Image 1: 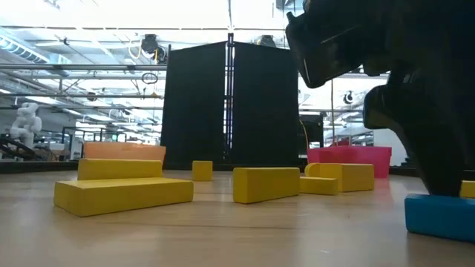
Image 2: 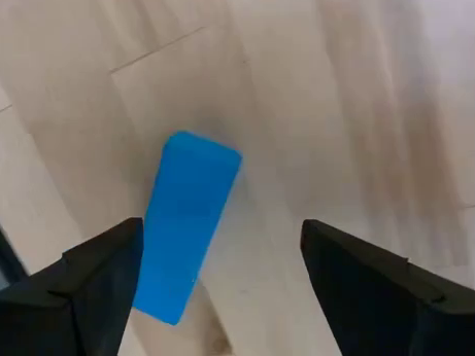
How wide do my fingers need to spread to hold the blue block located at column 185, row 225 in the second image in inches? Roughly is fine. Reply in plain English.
To fit around the blue block located at column 185, row 225 in the second image, the fingers should spread 1 inch.
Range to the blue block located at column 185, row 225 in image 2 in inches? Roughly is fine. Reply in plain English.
Measured from the camera, the blue block located at column 185, row 225 in image 2 is 4 inches away.
